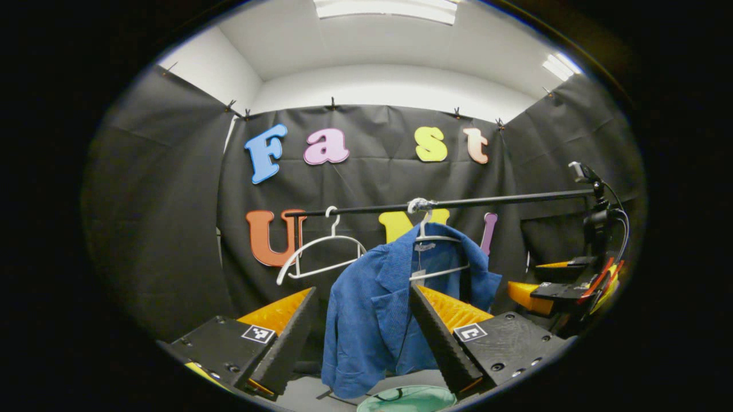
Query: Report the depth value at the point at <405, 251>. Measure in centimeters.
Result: 31.6
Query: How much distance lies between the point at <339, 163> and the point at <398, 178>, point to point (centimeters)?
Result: 28.0
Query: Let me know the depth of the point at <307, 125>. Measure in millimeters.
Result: 855
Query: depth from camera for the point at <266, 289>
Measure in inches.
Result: 27.9
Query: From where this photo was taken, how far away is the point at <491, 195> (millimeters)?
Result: 754
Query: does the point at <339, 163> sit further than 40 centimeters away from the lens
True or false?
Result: True.
